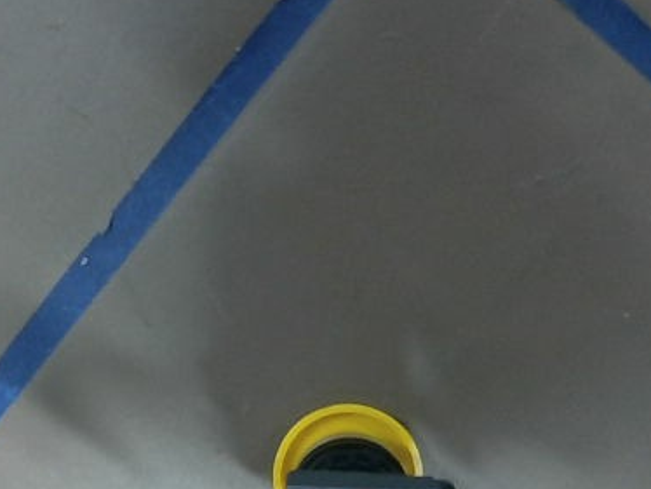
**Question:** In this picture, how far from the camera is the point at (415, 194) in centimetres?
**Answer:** 19.9 cm

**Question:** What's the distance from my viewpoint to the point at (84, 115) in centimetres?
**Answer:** 19.9 cm

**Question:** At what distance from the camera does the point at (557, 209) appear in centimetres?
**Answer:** 19.8 cm

